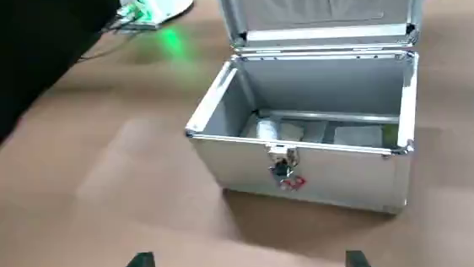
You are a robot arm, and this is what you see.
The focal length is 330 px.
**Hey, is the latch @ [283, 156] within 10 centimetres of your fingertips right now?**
No

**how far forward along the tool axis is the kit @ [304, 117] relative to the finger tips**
36.7 centimetres

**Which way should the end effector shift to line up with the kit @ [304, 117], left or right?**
Right

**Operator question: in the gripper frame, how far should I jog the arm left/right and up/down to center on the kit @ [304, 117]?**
Right: 6.0 centimetres, up: 4.7 centimetres

